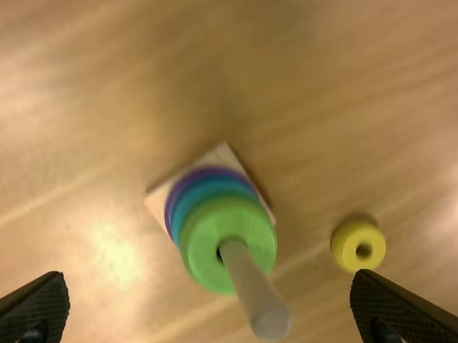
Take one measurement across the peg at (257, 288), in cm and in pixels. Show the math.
Actual size ≈ 1.3 cm
Edges: (238, 297), (269, 283)
Size in pixels = sqrt((269 - 238)^2 + (297 - 283)^2) = 34 px
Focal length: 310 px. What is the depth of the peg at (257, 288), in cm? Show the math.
Distance = focal length * actual size / size in pixels = 310 * 1.3 / 34 = 11.9 cm
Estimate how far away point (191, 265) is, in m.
0.167
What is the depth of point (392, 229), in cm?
30.9
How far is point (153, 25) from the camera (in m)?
0.256
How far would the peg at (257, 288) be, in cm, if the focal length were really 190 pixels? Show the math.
Distance = focal length * actual size / size in pixels = 190 * 1.3 / 34 = 7.3 cm
